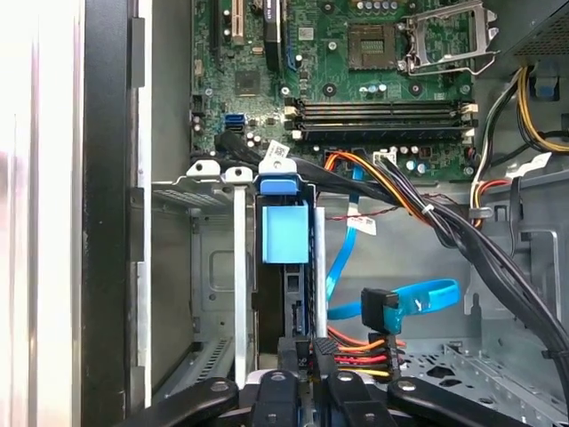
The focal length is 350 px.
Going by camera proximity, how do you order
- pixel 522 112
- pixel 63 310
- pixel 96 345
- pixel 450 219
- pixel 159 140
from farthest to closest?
pixel 63 310 > pixel 522 112 > pixel 450 219 > pixel 159 140 > pixel 96 345

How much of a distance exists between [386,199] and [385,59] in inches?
5.38

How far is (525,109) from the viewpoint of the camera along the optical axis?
0.277 m

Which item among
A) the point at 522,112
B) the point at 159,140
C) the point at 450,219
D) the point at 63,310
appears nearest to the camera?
the point at 159,140

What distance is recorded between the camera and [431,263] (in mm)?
317

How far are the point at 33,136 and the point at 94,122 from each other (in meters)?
0.239

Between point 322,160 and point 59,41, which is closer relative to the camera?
point 322,160

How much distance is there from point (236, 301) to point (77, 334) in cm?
23.6

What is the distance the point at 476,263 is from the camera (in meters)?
0.211

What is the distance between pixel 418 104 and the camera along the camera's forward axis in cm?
29.8

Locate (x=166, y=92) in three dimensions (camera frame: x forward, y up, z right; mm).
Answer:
(240, 86, -79)

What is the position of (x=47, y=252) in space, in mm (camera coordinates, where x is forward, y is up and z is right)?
(322, -32, -216)

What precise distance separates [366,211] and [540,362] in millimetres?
153

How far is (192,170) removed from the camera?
0.529ft

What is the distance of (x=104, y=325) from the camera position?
14.4 cm

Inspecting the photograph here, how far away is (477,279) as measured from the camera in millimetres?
255

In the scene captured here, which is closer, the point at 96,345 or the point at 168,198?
the point at 96,345

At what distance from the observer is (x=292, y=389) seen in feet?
0.342

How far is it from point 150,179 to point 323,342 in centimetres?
10.3

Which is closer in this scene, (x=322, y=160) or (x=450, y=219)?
(x=450, y=219)

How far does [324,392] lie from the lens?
0.368 ft

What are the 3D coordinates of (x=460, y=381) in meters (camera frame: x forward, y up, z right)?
(0.247, -0.116, 0.127)

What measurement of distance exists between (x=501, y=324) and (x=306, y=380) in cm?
20.8
